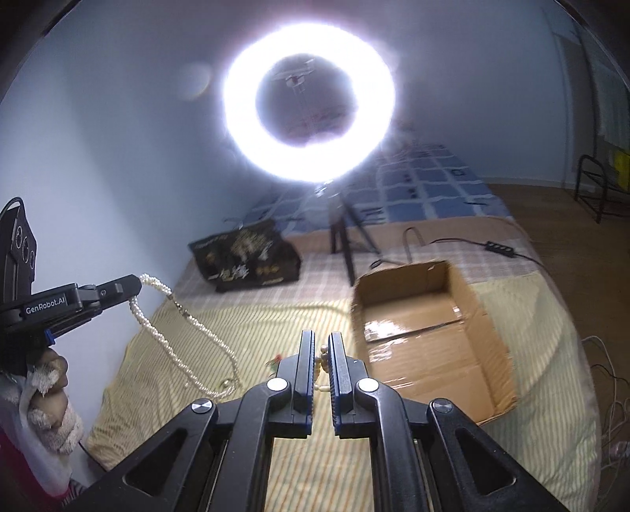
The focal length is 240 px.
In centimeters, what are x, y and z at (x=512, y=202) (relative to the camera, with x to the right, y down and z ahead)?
(122.0, -44.5, 110.2)

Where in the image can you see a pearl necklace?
(189,334)

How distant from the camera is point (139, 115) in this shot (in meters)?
0.481

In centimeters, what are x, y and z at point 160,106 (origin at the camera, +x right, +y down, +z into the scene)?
(-53.9, -57.7, 55.1)

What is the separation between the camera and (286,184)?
1.214 meters

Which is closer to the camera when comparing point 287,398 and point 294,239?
point 287,398

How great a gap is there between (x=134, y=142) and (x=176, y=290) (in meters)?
0.486

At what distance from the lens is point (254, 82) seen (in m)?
0.291

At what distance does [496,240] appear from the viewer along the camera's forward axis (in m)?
0.444

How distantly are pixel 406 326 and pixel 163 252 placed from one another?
69.3cm

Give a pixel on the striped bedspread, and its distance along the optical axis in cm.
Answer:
[162, 357], 44.2 cm

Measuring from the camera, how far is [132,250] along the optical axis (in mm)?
533

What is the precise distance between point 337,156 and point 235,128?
0.183 m

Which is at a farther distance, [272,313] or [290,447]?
[272,313]

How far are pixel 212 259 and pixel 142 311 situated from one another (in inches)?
11.36

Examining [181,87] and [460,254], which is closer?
[460,254]

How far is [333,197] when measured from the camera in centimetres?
43.3

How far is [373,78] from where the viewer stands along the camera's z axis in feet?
0.867

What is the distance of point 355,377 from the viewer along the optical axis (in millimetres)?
82
